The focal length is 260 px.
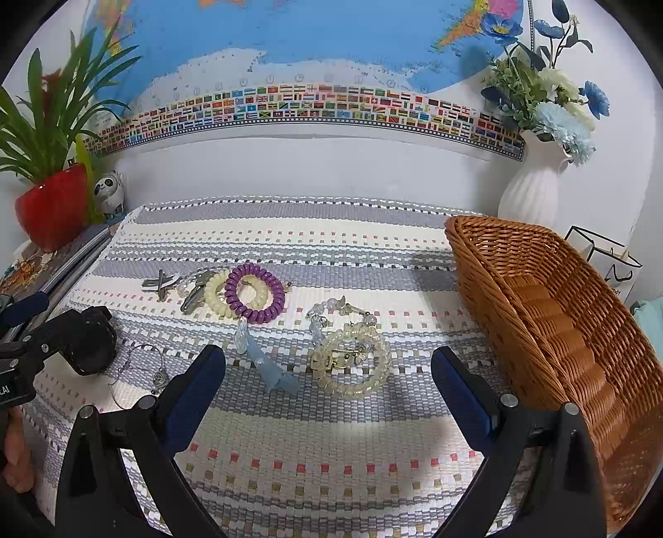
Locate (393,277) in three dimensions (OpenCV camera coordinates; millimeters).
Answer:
(62, 2, 247)

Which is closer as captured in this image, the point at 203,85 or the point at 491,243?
the point at 491,243

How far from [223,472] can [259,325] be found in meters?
0.12

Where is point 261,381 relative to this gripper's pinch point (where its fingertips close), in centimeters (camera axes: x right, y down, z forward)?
(-4.7, 3.5, 2.6)

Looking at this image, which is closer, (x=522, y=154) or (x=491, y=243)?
(x=491, y=243)

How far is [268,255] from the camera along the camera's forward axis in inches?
10.67

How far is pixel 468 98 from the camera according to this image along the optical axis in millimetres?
266

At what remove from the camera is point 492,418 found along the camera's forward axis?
57 mm

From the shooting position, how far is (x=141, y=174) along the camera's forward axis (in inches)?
14.19

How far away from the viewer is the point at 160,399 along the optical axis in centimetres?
6.2

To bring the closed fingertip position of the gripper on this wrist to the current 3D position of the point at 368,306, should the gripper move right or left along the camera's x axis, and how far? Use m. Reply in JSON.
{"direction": "right", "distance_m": 0.031}

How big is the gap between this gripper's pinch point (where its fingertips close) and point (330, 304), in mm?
80

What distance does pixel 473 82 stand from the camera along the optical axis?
24.8cm

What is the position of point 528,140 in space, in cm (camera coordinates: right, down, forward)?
(26.4, -18.1, 22.7)

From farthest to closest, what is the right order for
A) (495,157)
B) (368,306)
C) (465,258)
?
(495,157) → (368,306) → (465,258)

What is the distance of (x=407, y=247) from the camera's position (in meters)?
0.29

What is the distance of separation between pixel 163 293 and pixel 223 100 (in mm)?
291

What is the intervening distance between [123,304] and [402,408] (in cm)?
27.2

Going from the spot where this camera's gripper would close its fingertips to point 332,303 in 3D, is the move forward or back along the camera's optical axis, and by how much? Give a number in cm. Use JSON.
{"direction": "forward", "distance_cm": 7.9}

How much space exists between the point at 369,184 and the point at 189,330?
312mm

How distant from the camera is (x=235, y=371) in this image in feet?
0.52

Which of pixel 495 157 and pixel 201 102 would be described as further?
pixel 495 157

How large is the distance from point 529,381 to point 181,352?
0.24 m

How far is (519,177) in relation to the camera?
26.1 cm

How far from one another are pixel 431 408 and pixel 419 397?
0.01 metres

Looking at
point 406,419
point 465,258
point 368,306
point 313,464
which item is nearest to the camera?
point 313,464

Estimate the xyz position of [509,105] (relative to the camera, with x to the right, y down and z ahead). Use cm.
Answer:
(23.5, -22.3, 21.5)
